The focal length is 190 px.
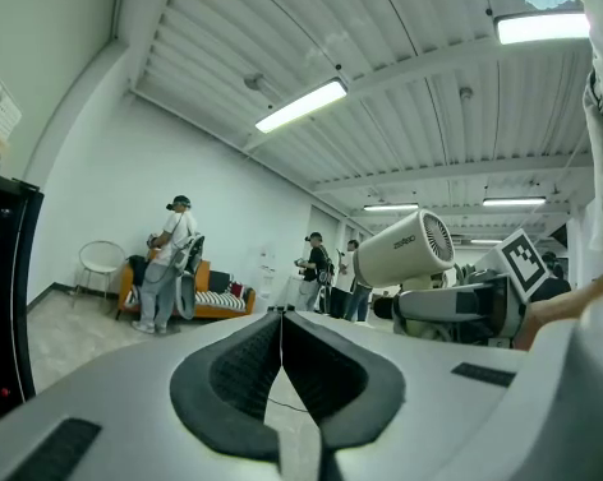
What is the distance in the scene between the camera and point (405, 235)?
21.2 centimetres

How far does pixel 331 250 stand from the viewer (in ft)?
17.662

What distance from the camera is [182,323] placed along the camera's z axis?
80.14 inches

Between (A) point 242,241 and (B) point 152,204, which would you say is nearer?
(B) point 152,204

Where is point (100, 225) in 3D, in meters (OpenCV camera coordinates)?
(-2.466, -0.108, 1.655)

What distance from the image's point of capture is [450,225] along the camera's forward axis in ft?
16.047

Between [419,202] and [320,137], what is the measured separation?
301.9 cm

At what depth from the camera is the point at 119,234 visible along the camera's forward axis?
6.094ft

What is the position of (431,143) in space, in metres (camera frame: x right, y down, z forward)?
(1.866, -1.302, 2.278)

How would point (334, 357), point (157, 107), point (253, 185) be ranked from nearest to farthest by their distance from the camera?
point (334, 357)
point (157, 107)
point (253, 185)

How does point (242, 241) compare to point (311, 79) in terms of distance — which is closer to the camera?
point (311, 79)

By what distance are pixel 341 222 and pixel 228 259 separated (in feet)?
11.498

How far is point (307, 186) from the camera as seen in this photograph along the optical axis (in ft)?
13.747

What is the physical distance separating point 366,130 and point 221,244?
2.784 metres

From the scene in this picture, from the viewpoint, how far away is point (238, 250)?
3211mm

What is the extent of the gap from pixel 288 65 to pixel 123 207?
8.643 ft

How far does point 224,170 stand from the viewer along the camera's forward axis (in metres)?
2.923

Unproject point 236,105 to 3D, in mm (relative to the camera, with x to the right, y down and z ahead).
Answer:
(-864, -1860, 2167)

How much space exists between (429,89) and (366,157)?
1559 millimetres

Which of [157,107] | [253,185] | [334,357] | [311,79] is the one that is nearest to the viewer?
[334,357]

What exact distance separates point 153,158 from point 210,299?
2.106 metres

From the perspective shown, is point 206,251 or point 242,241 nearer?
point 206,251

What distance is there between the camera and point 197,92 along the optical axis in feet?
6.308
